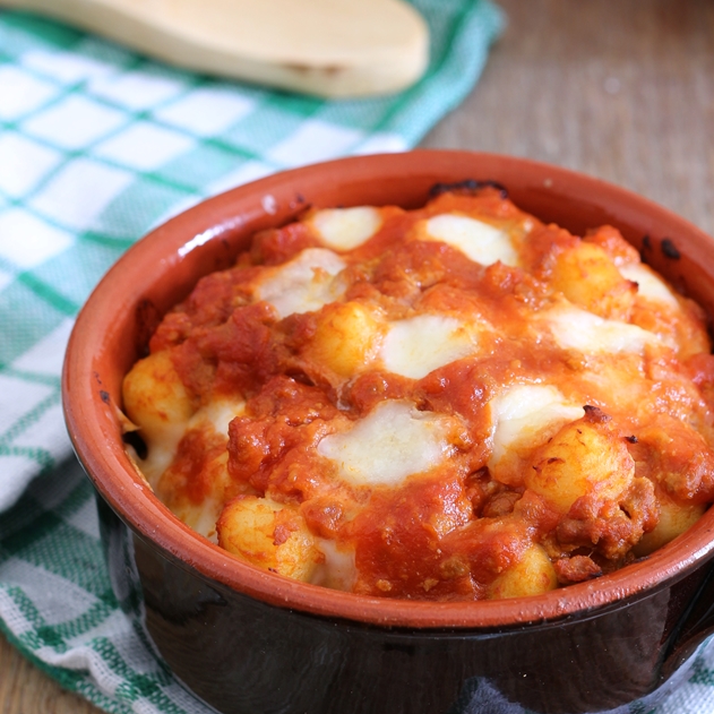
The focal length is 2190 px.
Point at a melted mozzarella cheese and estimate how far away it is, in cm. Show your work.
Position in the image: (387, 446)
Edge pixels: (325, 457), (446, 432)
Size in the image = sqrt((446 - 325)^2 + (457 - 432)^2) = 124 px
True size ≈ 2.4 cm
Depth = focal length * true size / size in the image = 2190 * 2.4 / 124 = 42.4 cm
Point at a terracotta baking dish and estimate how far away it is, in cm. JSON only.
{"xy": [428, 645], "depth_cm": 39.5}
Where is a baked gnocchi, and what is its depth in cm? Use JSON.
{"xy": [437, 402], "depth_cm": 42.9}
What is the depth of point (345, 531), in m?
0.411
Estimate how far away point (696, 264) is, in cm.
48.1
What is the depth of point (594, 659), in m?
0.409
